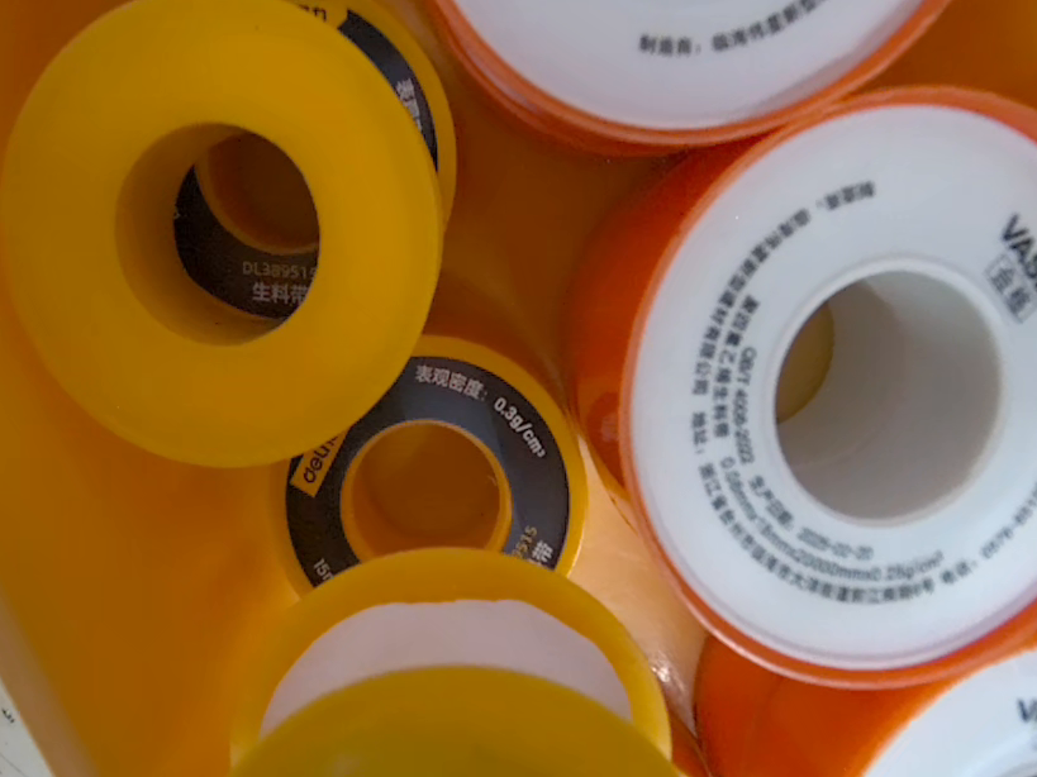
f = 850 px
- Judging by the image, how wide do you think the yellow roll at <193, 67> is, in cm? No need to be exact. Just the number.
= 6
- what depth is the yellow roll at <193, 67> at
[cm] No need to be exact. Just the number.
= 10
